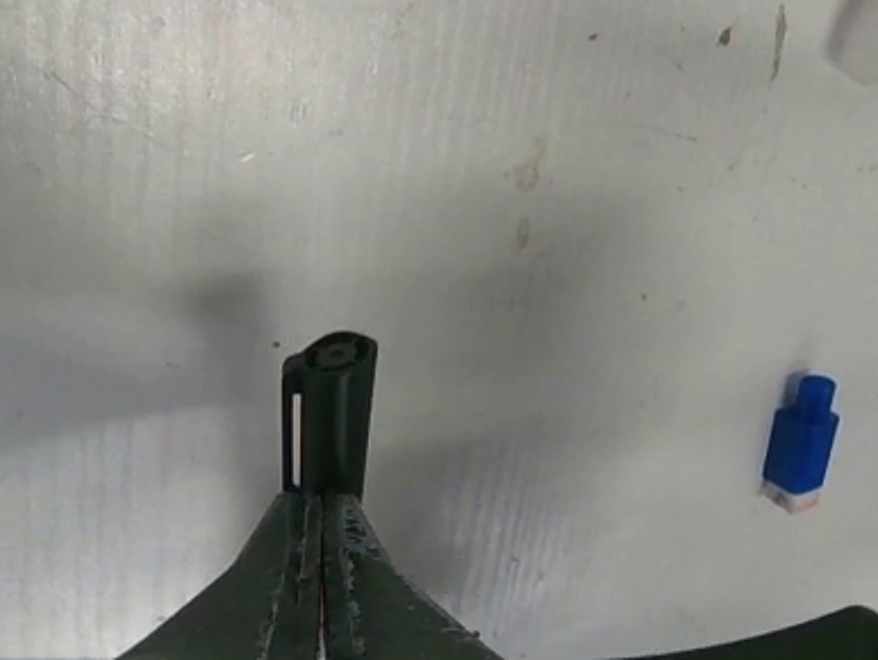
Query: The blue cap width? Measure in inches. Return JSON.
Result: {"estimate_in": 0.6}
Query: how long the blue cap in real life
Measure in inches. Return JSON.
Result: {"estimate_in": 1.3}
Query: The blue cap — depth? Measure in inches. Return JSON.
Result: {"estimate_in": 9.6}
